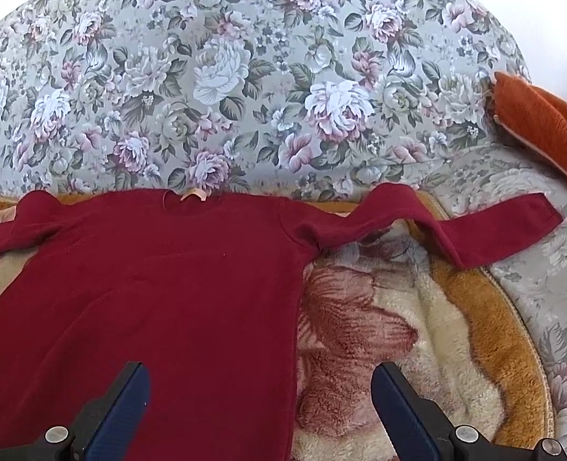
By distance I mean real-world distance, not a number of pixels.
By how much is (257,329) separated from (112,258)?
0.670 feet

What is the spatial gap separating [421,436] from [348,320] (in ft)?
0.76

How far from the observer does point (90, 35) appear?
1.727 feet

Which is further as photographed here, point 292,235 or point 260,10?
point 260,10

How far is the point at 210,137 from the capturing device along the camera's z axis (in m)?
0.56

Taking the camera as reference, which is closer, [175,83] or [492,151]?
[492,151]

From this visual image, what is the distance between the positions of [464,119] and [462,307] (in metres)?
0.40

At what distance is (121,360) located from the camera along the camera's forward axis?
224 mm

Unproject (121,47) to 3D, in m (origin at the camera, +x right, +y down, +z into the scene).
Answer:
(-0.313, -0.390, 0.540)

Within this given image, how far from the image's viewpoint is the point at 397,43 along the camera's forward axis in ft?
1.73

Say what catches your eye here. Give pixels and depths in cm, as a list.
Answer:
- floral sofa [253, 77]: 55.4 cm

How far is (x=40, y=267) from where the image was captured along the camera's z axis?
332mm

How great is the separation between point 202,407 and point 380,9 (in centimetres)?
68.1

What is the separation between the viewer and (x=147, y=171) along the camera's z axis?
566 mm

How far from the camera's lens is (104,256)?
0.36 metres

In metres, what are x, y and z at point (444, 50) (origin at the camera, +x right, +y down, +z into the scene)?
(0.313, -0.358, 0.516)

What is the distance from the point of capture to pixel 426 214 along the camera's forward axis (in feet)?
1.08

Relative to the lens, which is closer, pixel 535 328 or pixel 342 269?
pixel 535 328
